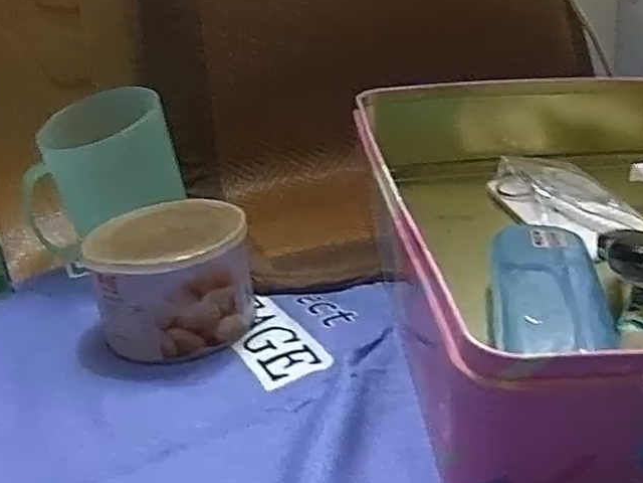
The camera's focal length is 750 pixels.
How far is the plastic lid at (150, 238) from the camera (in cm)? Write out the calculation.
Real span ≈ 8.2 cm
Opposite edges: (80, 253), (246, 219)
Span in the image = sqrt((246 - 80)^2 + (253 - 219)^2) = 169 px
Depth = focal length * real span / span in the image = 750 * 8.2 / 169 = 36.4 cm
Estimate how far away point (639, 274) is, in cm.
30.0
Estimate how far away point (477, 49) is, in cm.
53.4
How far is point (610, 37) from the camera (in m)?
0.644
